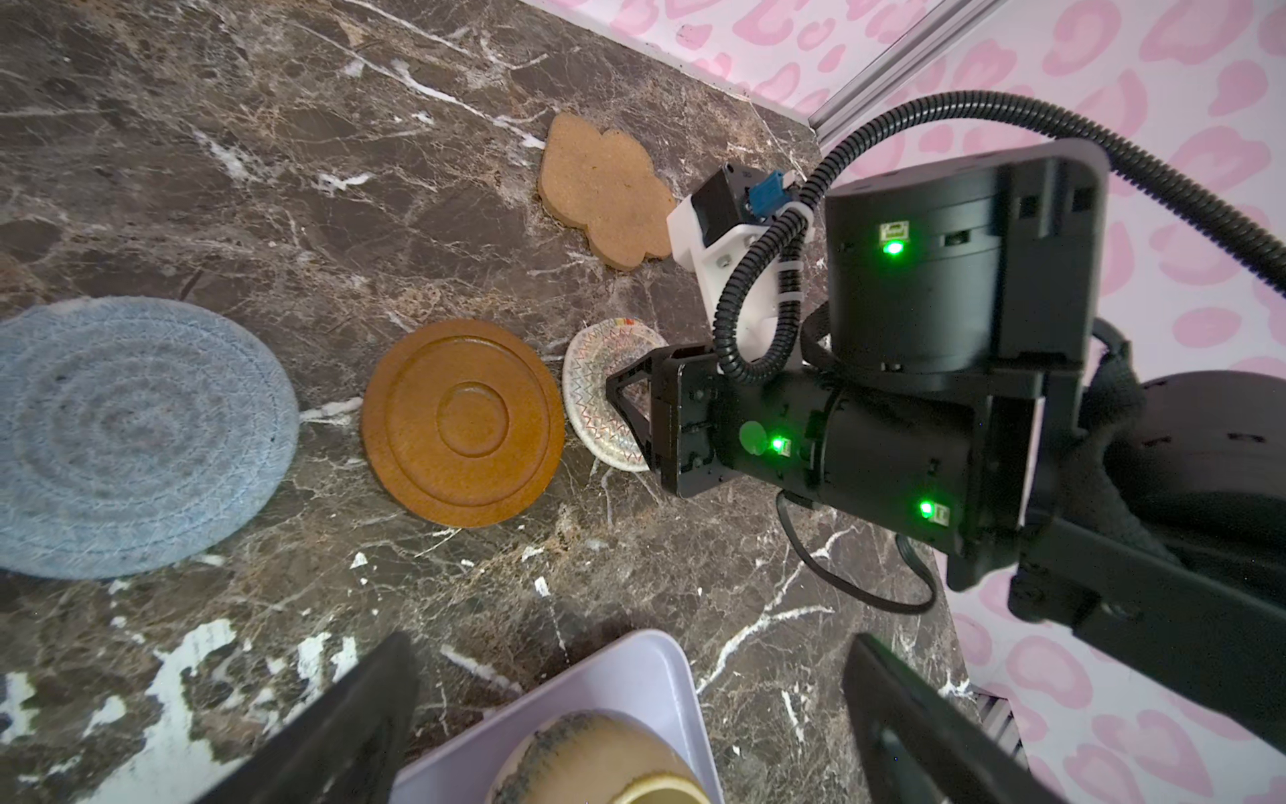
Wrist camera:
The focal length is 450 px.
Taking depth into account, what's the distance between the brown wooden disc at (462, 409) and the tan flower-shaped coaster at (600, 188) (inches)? 7.8 in.
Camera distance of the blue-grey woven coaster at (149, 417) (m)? 0.182 m.
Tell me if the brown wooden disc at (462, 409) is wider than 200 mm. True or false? False.
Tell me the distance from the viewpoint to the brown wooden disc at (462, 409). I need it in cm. 25.1 cm.
